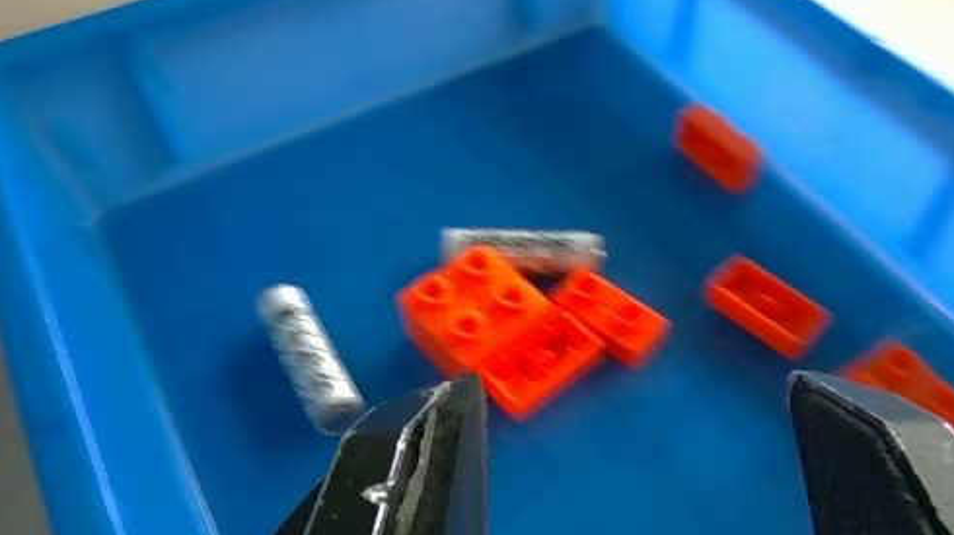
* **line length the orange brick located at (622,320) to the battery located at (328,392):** 3.2 inches
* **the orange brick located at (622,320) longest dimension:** 1.3 inches
